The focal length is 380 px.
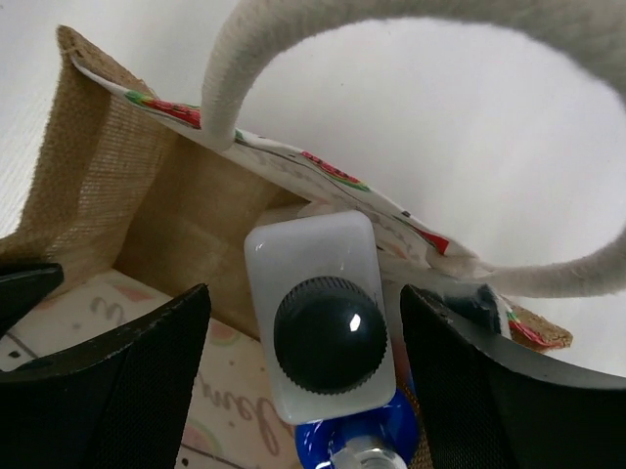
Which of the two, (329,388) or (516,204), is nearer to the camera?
(329,388)

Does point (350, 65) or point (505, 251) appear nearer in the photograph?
point (350, 65)

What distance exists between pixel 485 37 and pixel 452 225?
144 mm

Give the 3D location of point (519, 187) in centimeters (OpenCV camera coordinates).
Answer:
(16.5, -4.0, 30.3)

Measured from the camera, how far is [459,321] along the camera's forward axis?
0.345ft

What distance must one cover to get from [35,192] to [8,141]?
6.99 inches

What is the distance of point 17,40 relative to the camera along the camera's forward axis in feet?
0.82

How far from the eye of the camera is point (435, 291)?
0.14 metres

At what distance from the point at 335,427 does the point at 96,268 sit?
0.528ft

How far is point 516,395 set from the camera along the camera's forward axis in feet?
0.21

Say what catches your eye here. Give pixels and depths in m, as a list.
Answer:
- dark cap (329, 333): 0.112 m

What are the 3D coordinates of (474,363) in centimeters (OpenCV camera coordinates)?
(3.5, 2.7, 8.2)

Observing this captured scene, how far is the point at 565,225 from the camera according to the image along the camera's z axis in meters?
0.31

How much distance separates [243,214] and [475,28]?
0.22 metres

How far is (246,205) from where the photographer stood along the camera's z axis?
0.28 m

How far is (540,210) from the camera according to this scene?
12.11 inches

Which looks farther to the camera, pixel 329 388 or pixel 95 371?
pixel 329 388

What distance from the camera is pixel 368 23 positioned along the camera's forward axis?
276 millimetres
